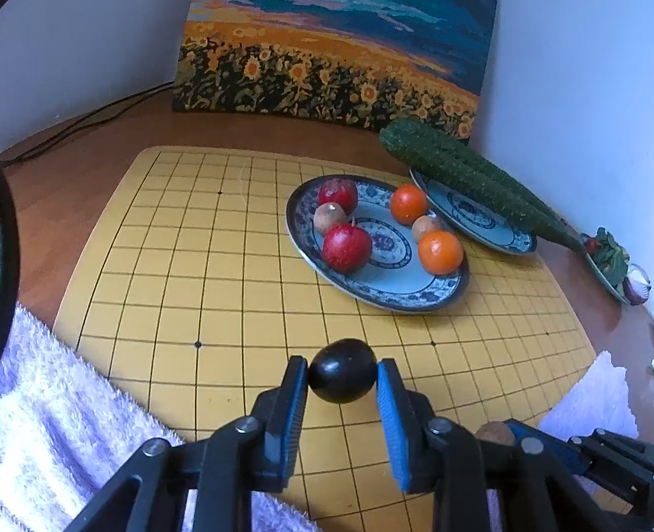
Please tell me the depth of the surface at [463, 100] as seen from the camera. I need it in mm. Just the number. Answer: 449
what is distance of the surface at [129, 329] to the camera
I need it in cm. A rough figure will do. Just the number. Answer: 14
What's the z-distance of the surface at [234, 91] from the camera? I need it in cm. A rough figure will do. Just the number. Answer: 35
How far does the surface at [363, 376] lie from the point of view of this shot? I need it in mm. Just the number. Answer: 112
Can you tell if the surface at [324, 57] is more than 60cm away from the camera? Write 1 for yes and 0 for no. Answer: 0
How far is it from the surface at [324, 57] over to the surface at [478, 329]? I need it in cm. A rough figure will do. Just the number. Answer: 39
